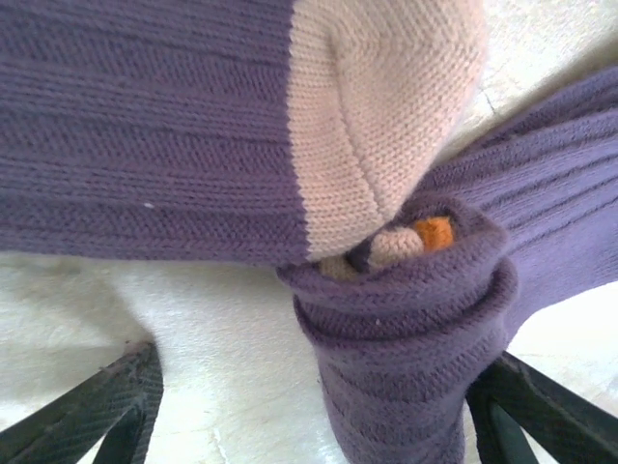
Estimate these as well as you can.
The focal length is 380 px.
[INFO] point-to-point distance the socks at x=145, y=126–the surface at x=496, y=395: 84 mm.
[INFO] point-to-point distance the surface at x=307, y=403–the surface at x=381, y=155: 97 mm.
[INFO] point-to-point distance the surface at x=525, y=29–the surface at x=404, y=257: 70 mm.
